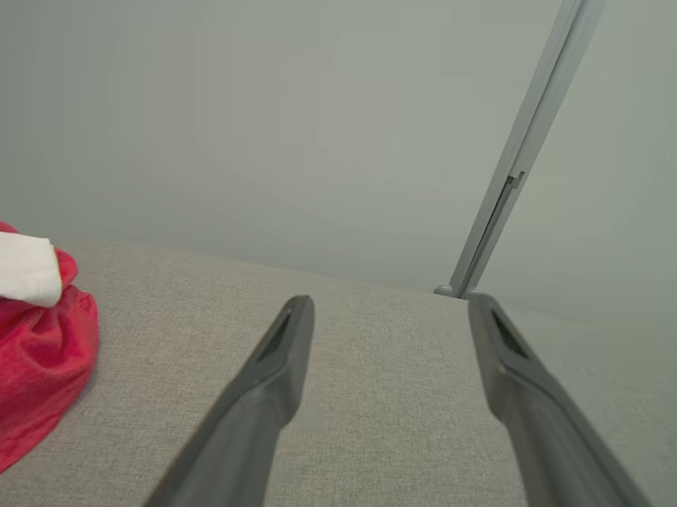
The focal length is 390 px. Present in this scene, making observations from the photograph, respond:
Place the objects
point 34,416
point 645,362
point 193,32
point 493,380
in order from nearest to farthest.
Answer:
point 493,380 < point 34,416 < point 645,362 < point 193,32

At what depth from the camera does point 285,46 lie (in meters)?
0.621

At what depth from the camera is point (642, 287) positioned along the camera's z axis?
0.798 meters

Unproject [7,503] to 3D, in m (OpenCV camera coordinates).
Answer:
(-0.163, 0.123, 0.199)

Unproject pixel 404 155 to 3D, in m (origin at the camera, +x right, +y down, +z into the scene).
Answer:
(0.117, -0.172, 0.686)

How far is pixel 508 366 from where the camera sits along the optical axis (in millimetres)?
72

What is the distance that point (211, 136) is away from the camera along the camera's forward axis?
684 millimetres

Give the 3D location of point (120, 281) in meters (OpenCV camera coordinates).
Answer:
(-0.198, 0.026, 0.388)

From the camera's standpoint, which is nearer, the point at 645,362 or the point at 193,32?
the point at 645,362

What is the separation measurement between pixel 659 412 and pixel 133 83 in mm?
826

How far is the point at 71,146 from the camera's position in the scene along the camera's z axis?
0.696 m

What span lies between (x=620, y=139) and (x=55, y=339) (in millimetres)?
849

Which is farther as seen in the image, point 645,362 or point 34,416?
point 645,362

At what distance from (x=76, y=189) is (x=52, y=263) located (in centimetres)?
55.8

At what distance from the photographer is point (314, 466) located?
23.8 centimetres

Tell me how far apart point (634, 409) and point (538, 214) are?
477mm

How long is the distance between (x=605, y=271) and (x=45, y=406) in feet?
3.073

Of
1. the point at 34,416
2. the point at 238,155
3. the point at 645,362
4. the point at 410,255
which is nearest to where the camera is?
the point at 34,416

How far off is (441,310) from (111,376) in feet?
1.055

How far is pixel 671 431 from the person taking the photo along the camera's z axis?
12.41 inches

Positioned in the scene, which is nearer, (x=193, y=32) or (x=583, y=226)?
(x=193, y=32)

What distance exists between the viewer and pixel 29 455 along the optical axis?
223 mm

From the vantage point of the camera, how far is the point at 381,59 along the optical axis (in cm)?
62.3
